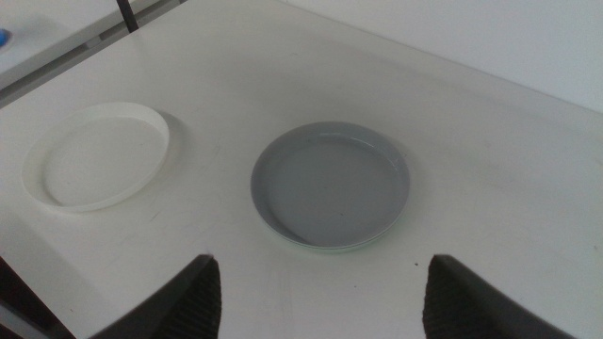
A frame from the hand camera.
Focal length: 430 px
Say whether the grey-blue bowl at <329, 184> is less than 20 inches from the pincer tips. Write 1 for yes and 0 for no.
1
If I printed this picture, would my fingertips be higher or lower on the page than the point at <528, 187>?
lower
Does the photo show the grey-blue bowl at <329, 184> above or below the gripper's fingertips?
above
